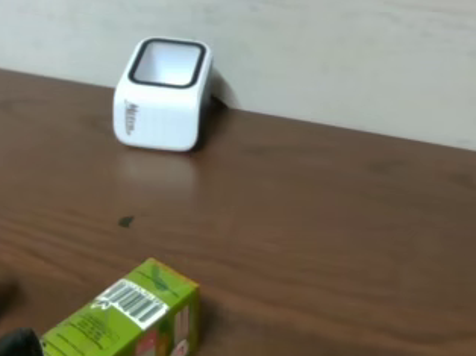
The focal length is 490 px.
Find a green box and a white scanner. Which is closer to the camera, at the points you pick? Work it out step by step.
Green box: at (120, 346), depth: about 22.1 cm
White scanner: at (162, 84), depth: about 48.7 cm
Comparison: 22.1 < 48.7
Closer: green box
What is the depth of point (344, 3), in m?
0.524
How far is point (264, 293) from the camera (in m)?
0.344
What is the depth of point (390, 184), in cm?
49.2
